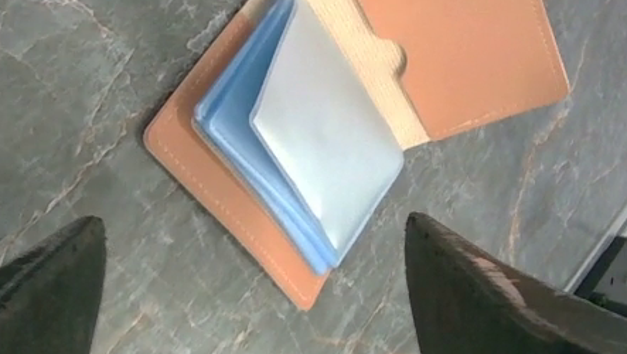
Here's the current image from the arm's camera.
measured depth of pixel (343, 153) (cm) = 23
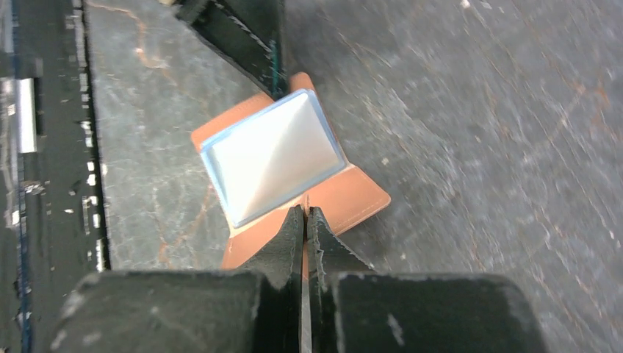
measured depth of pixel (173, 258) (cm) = 24
